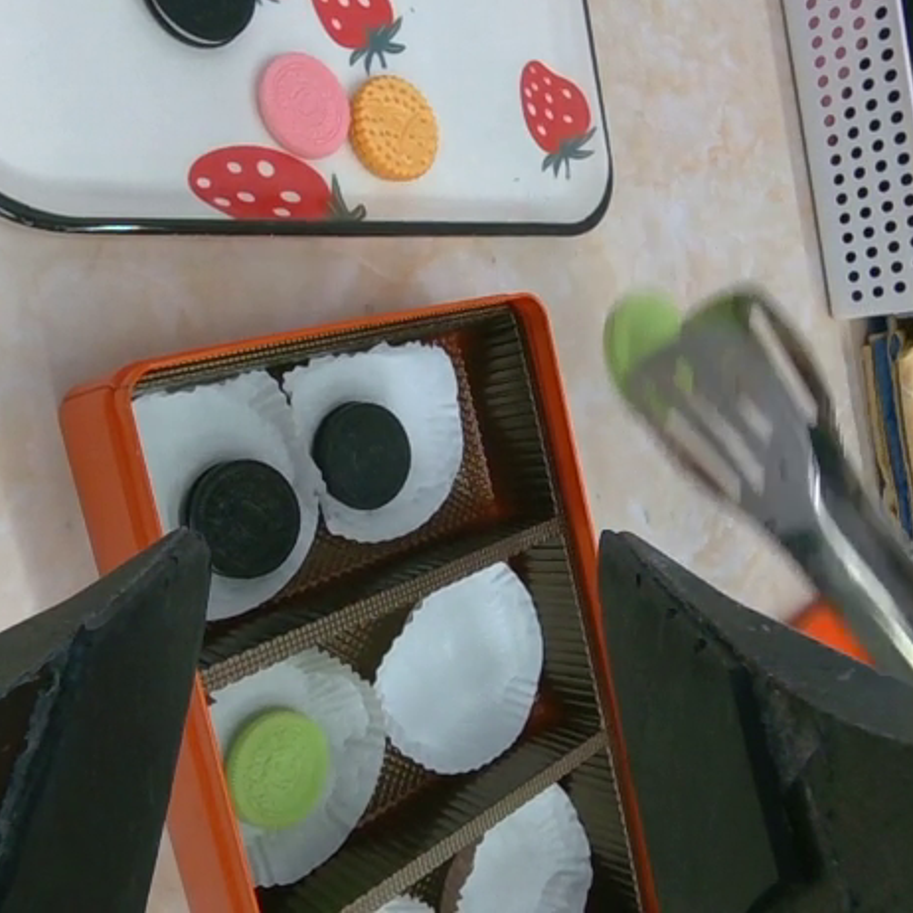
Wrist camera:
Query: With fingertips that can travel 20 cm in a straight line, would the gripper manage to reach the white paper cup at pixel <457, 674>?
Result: no
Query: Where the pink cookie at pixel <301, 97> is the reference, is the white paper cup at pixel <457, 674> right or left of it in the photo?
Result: right
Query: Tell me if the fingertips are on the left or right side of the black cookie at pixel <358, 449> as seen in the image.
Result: right
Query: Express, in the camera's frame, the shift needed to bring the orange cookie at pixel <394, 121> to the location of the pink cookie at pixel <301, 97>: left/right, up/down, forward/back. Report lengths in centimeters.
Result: left by 4.0 cm, up by 0.1 cm, back by 2.6 cm
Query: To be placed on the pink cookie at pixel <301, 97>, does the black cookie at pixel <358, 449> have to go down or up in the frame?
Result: up
